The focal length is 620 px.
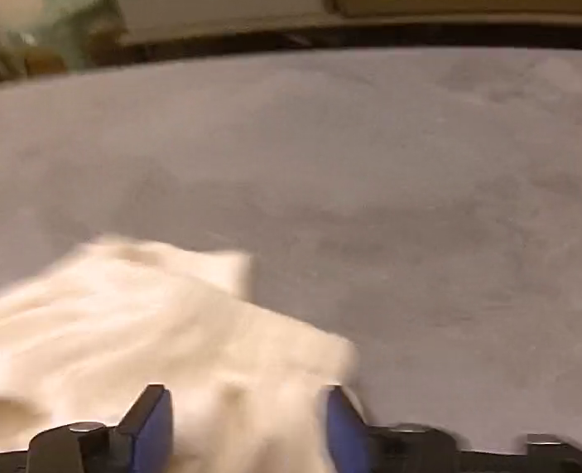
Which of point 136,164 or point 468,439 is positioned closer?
point 468,439

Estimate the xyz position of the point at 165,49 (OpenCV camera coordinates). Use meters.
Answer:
(-0.344, -0.529, 1.652)

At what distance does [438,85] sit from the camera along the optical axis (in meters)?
0.398

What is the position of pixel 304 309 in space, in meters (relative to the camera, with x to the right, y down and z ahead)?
(0.006, 0.032, 0.269)

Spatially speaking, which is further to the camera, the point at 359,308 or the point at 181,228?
the point at 181,228

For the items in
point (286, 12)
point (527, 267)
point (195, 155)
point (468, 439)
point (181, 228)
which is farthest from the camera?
point (286, 12)

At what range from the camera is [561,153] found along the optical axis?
1.023 ft

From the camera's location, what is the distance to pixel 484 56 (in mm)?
416

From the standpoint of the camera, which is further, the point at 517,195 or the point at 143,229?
the point at 143,229

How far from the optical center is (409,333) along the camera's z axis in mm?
244

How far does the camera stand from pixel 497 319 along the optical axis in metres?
0.239

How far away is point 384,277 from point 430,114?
0.468ft

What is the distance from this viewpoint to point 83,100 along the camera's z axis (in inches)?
21.29

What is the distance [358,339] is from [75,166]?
28.2 centimetres

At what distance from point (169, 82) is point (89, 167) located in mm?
127

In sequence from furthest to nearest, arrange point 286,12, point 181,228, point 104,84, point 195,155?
point 286,12
point 104,84
point 195,155
point 181,228

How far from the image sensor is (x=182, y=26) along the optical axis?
1.506 m

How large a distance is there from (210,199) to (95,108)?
225mm

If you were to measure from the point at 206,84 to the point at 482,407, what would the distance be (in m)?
0.362

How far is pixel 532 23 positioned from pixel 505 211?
3.513ft

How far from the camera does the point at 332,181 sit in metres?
0.339

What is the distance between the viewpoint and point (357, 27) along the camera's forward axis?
1.395 meters

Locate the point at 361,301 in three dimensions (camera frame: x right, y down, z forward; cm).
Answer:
(3.1, 2.8, 26.5)
